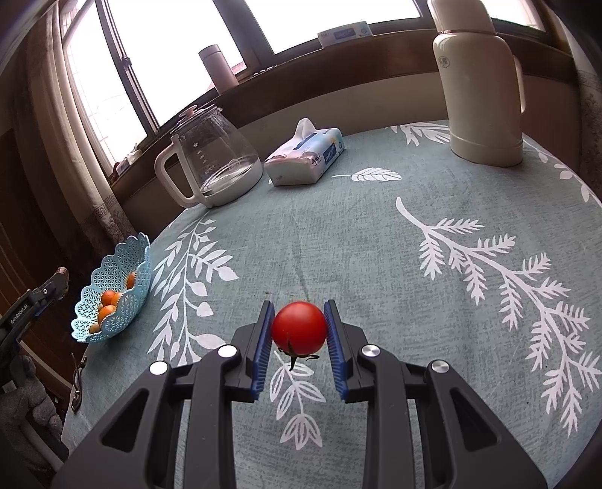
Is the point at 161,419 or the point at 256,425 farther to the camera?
the point at 256,425

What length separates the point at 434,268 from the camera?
6.12 inches

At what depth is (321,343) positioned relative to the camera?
4.13 inches

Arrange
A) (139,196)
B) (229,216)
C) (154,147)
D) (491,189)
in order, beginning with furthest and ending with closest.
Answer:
(139,196) → (154,147) → (229,216) → (491,189)

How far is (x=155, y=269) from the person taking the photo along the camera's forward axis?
34.0 cm

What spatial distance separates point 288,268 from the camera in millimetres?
224

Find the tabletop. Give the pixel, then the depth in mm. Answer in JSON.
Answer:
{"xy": [376, 245], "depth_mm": 199}

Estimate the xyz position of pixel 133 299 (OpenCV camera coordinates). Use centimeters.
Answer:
(-21.2, 6.6, 23.6)

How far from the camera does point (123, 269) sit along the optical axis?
1.136ft

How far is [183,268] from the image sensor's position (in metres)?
0.310

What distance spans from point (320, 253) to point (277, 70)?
1.625 ft

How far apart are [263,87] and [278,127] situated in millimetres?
118

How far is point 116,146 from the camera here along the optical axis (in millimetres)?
869

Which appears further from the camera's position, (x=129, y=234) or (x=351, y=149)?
(x=129, y=234)

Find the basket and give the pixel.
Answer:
(113, 293)

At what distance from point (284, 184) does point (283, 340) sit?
0.313 meters

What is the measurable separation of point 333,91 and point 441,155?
32.5 cm

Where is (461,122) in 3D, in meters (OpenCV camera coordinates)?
(0.219, -0.169, 0.219)

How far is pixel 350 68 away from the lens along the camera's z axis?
0.405m
